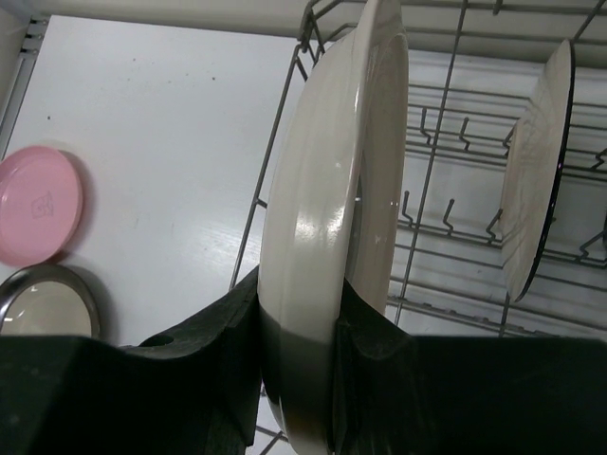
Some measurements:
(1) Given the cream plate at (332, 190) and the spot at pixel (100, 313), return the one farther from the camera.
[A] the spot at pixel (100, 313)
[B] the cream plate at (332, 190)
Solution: A
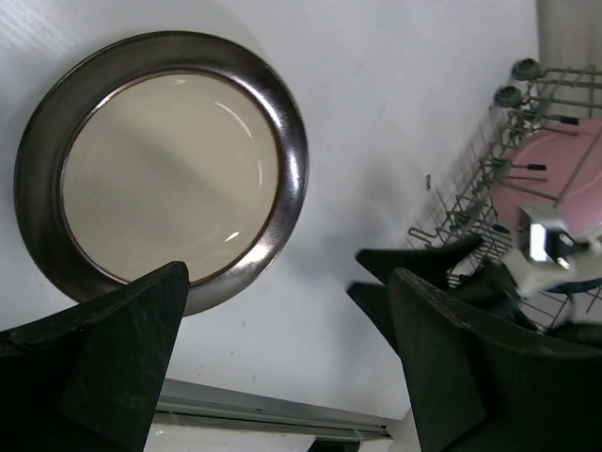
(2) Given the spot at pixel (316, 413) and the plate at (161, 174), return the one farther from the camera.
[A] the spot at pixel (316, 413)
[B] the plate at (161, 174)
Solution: A
